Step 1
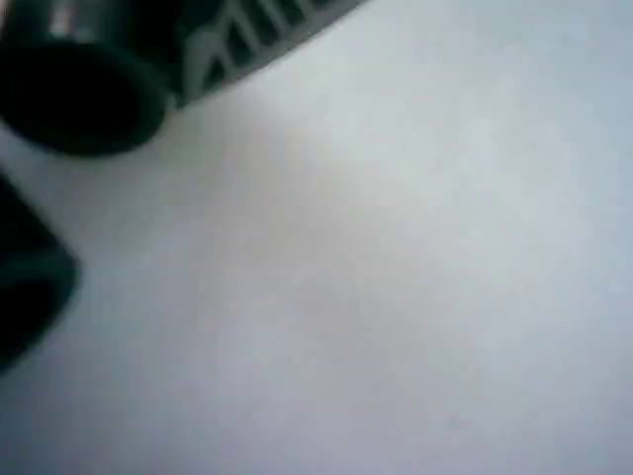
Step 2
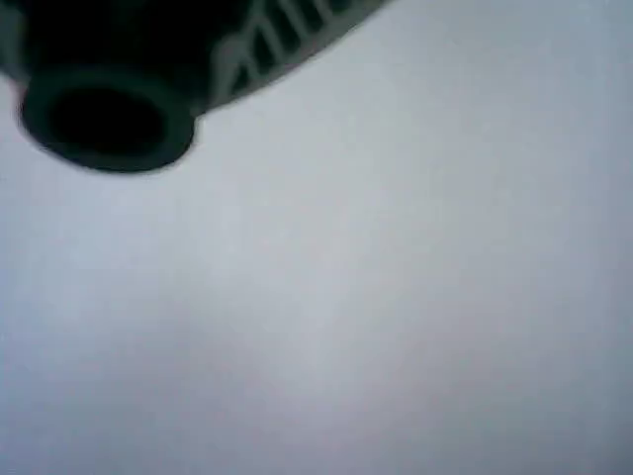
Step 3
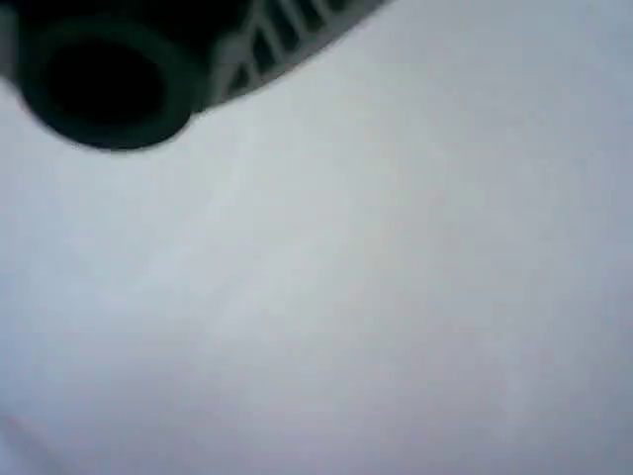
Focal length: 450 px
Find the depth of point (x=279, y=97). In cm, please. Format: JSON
{"estimate_cm": 19}
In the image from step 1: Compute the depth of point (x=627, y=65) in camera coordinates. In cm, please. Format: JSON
{"estimate_cm": 11}
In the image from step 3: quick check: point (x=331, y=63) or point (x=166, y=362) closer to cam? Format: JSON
{"estimate": "point (x=331, y=63)"}
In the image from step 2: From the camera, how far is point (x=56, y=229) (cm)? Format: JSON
{"estimate_cm": 20}
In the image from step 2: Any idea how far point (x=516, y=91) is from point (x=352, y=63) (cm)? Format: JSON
{"estimate_cm": 6}
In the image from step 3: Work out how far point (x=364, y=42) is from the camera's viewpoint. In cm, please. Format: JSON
{"estimate_cm": 18}
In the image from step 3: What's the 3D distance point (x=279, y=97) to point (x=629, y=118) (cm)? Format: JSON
{"estimate_cm": 14}
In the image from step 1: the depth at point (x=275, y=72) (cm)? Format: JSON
{"estimate_cm": 11}
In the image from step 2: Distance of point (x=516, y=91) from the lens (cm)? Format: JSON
{"estimate_cm": 17}
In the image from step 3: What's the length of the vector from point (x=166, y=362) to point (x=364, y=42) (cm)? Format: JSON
{"estimate_cm": 19}
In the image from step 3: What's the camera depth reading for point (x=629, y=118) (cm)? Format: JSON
{"estimate_cm": 18}
